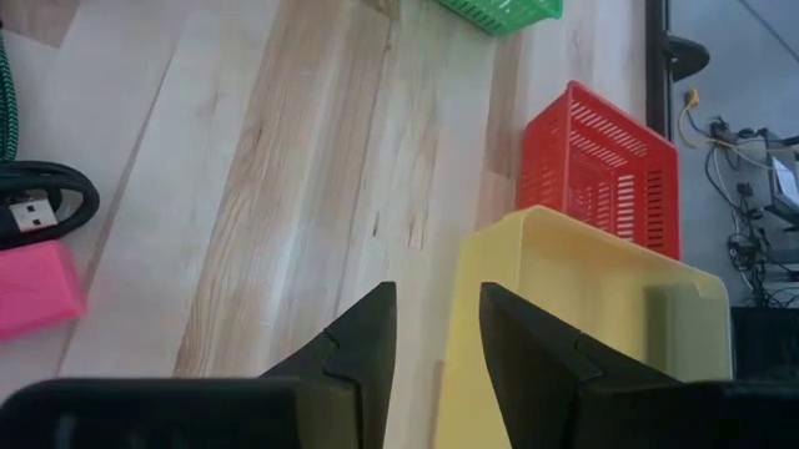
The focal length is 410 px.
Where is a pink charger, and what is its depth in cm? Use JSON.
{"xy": [43, 293], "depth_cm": 15.3}
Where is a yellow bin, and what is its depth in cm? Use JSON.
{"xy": [639, 299], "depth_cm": 38.9}
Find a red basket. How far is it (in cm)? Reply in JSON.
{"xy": [597, 160], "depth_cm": 38.1}
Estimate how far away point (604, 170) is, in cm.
39.2
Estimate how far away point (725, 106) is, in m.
2.612
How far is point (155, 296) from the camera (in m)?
0.199
